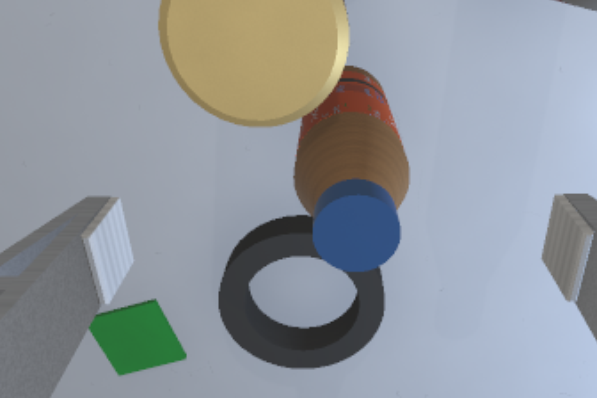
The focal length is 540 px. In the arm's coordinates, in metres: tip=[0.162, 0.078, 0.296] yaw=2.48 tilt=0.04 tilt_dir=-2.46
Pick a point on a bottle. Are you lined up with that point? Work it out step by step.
Bottle: pixel (352, 173)
Where the gripper would land: (333, 41)
Offset right in the picture: about 0.006 m
Offset up in the picture: about -0.023 m
Picture right, in the arm's axes = (cos(yaw), sin(yaw)) = (cos(2.48), sin(2.48)) = (-0.789, 0.614)
Picture up, in the arm's axes = (-sin(yaw), cos(yaw)) = (-0.614, -0.789)
Move = offset right * picture right + offset up * picture up = 0.006 * (-0.789, 0.614) + (-0.023) * (-0.614, -0.789) = (0.009, 0.022) m
New position = tip + move = (0.162, 0.078) + (0.009, 0.022) = (0.171, 0.100) m
Length of the move = sqrt(0.009^2 + 0.022^2) = 0.024 m
Lined up (within 0.02 m)? 0.024 >= 0.02, so no
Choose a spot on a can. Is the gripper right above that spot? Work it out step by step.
Can: pixel (254, 27)
Where the gripper would land: (333, 41)
Offset right in the picture: about -0.027 m
Offset up in the picture: about 0.026 m
Picture right, in the arm's axes = (cos(yaw), sin(yaw)) = (cos(2.48), sin(2.48)) = (-0.789, 0.614)
Picture up, in the arm's axes = (-sin(yaw), cos(yaw)) = (-0.614, -0.789)
Move = offset right * picture right + offset up * picture up = -0.027 * (-0.789, 0.614) + 0.026 * (-0.614, -0.789) = (0.005, -0.037) m
New position = tip + move = (0.162, 0.078) + (0.005, -0.037) = (0.167, 0.041) m
Length of the move = sqrt(0.005^2 + (-0.037)^2) = 0.037 m
Lined up (within 0.02 m)? 0.037 >= 0.02, so no
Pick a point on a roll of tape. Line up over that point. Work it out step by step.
Roll of tape: pixel (283, 336)
Where the gripper would land: (333, 41)
Offset right in the picture: about -0.037 m
Offset up in the picture: about -0.200 m
Picture right, in the arm's axes = (cos(yaw), sin(yaw)) = (cos(2.48), sin(2.48)) = (-0.789, 0.614)
Picture up, in the arm's axes = (-sin(yaw), cos(yaw)) = (-0.614, -0.789)
Move = offset right * picture right + offset up * picture up = -0.037 * (-0.789, 0.614) + (-0.200) * (-0.614, -0.789) = (0.152, 0.135) m
New position = tip + move = (0.162, 0.078) + (0.152, 0.135) = (0.314, 0.213) m
Length of the move = sqrt(0.152^2 + 0.135^2) = 0.203 m
Already lined up (within 0.02 m)? 0.203 >= 0.02, so no
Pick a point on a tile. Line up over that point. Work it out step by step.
Tile: pixel (137, 338)
Where the gripper would land: (333, 41)
Offset right in the picture: about -0.143 m
Offset up in the picture: about -0.207 m
Picture right, in the arm's axes = (cos(yaw), sin(yaw)) = (cos(2.48), sin(2.48)) = (-0.789, 0.614)
Picture up, in the arm's axes = (-sin(yaw), cos(yaw)) = (-0.614, -0.789)
Move = offset right * picture right + offset up * picture up = -0.143 * (-0.789, 0.614) + (-0.207) * (-0.614, -0.789) = (0.240, 0.076) m
New position = tip + move = (0.162, 0.078) + (0.240, 0.076) = (0.402, 0.154) m
Length of the move = sqrt(0.240^2 + 0.076^2) = 0.252 m
Already lined up (within 0.02 m)? 0.252 >= 0.02, so no
